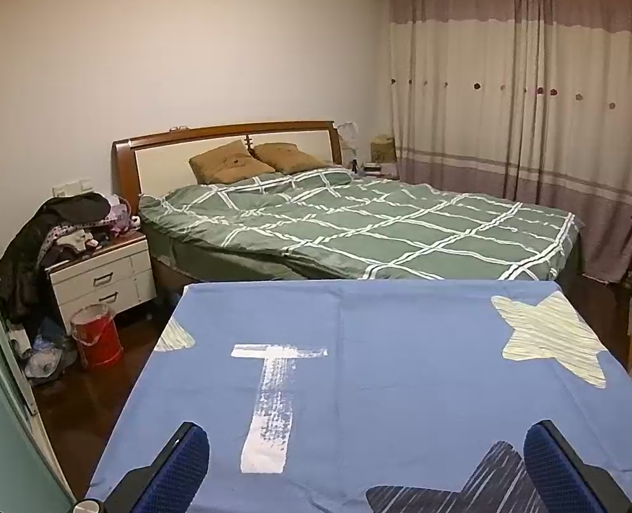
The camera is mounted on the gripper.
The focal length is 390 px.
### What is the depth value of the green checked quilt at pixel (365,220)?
178 cm

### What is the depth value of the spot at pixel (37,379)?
152 cm

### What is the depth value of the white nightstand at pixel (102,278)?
182 cm

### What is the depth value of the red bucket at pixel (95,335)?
164 cm

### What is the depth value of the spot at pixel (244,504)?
26 cm

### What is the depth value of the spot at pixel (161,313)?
214 cm

